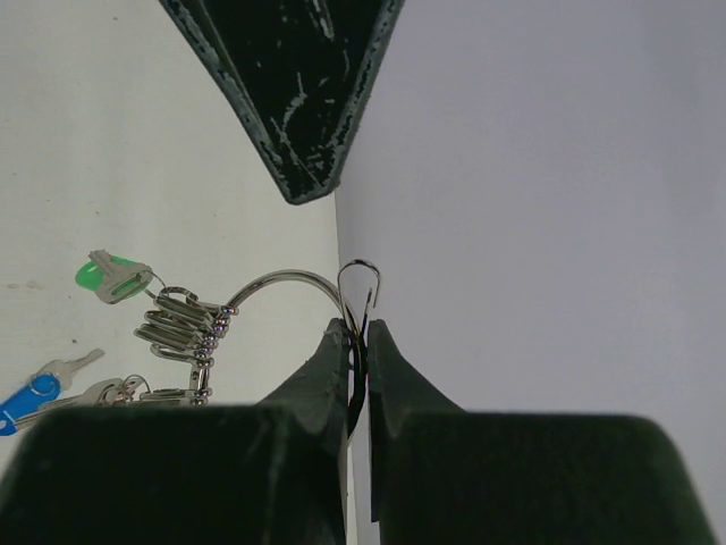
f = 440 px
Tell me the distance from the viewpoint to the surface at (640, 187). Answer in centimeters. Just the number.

62.1

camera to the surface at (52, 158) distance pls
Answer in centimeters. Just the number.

35.2

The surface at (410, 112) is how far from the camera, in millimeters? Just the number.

774

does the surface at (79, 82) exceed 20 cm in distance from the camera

yes

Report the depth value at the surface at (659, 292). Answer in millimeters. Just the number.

606

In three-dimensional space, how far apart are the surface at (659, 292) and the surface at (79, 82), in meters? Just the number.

0.720

